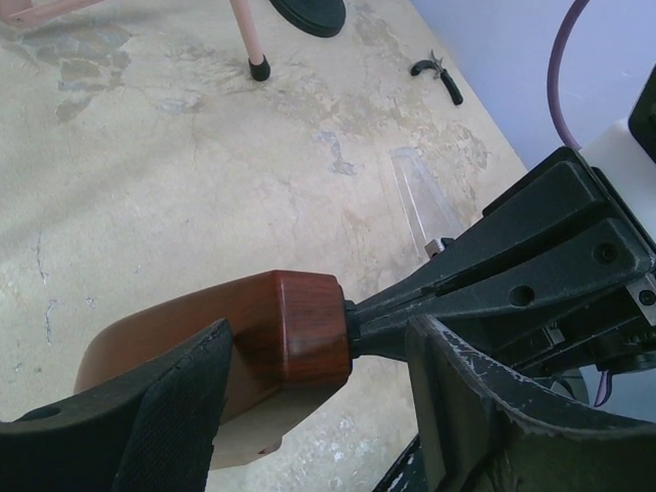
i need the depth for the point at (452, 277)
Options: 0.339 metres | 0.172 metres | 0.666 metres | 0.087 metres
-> 0.172 metres
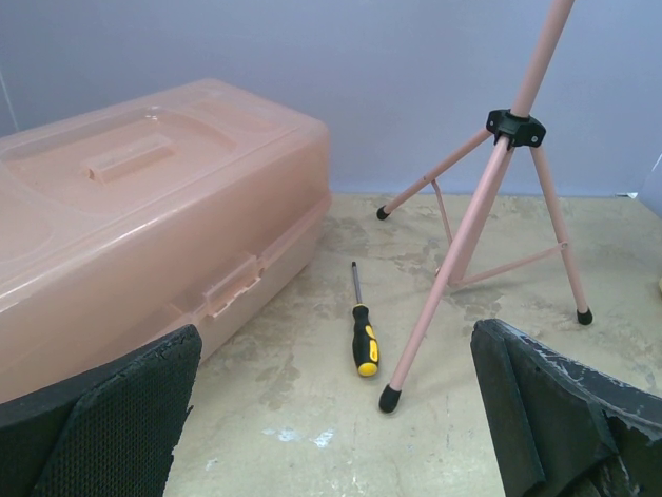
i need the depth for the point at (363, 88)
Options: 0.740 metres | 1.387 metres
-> 0.740 metres
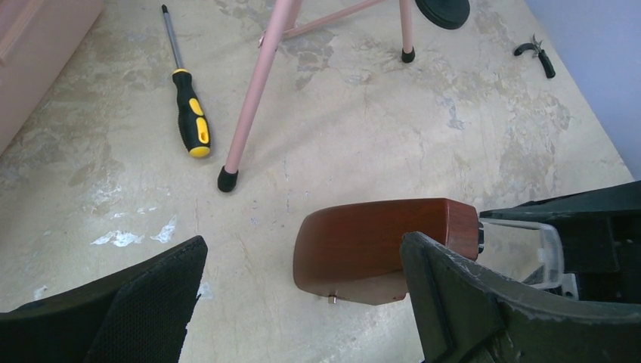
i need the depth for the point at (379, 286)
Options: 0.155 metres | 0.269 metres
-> 0.269 metres
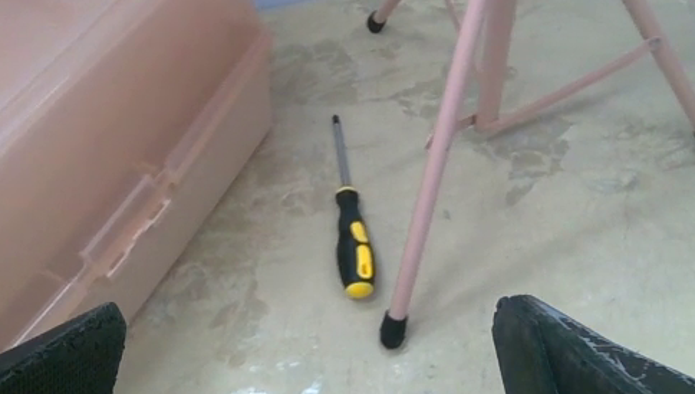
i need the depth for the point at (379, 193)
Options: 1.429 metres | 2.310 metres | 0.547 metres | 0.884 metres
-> 0.547 metres
